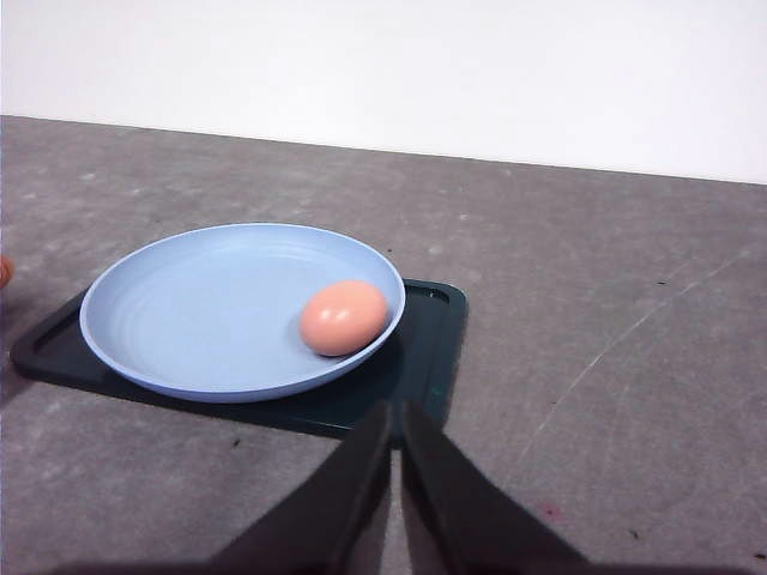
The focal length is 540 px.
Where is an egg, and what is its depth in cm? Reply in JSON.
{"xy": [344, 316], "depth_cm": 31.9}
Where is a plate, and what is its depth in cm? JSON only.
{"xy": [193, 316], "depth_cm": 36.5}
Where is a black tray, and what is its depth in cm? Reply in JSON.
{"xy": [411, 368], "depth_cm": 33.5}
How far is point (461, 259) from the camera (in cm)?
47.1
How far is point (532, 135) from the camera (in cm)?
68.9
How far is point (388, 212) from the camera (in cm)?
55.3
